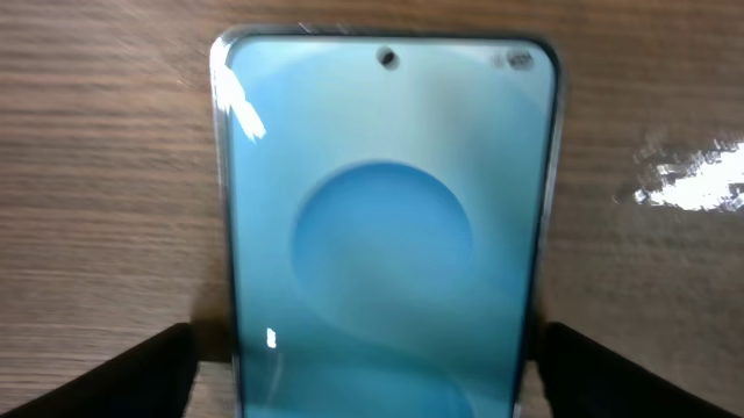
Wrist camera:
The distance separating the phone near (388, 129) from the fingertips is 5.3 centimetres.
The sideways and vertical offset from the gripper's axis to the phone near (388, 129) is 0.4 centimetres to the right and 5.3 centimetres up.
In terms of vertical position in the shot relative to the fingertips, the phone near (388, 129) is further up.
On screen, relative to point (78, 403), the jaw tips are higher.
